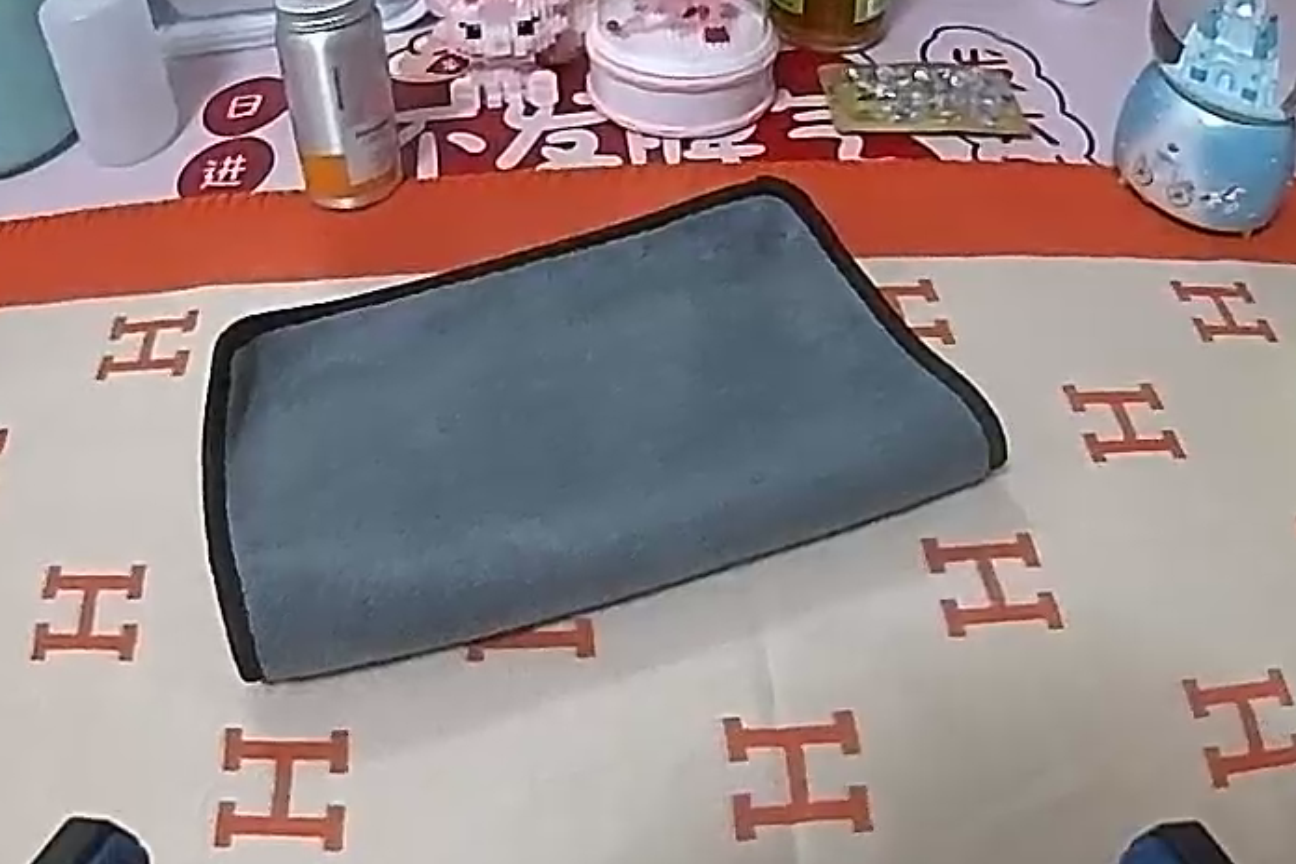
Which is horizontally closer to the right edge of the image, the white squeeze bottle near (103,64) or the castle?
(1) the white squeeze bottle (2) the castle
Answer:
2
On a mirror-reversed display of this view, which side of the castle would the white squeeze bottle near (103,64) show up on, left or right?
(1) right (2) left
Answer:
1
